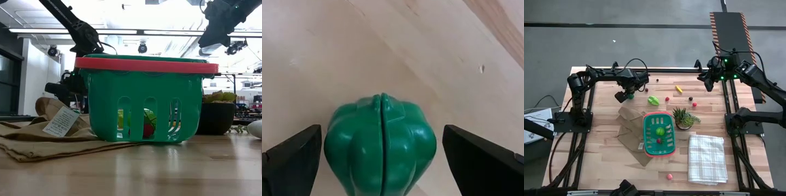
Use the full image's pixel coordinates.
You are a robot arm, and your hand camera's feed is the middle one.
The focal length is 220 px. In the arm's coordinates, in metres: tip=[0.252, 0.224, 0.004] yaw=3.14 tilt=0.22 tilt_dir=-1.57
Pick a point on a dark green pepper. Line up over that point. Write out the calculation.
Dark green pepper: pixel (380, 152)
Going straight down, the gripper lands at: (387, 136)
Offset right in the picture ≈ -0.005 m
Offset up in the picture ≈ 0.001 m
Picture right, in the arm's axes = (cos(yaw), sin(yaw)) = (cos(3.14), sin(3.14)) = (-1.000, 0.002)
Picture up, in the arm's axes = (-sin(yaw), cos(yaw)) = (-0.002, -1.000)
Move = offset right × picture right + offset up × picture up = -0.005 × (-1.000, 0.002) + 0.001 × (-0.002, -1.000) = (0.005, -0.001) m
New position = tip + move = (0.252, 0.224) + (0.005, -0.001) = (0.257, 0.223) m
Length of the move = √(0.005² + (-0.001)²) = 0.005 m
Lined up before moving (within 0.02 m)? 0.005 < 0.02, so yes
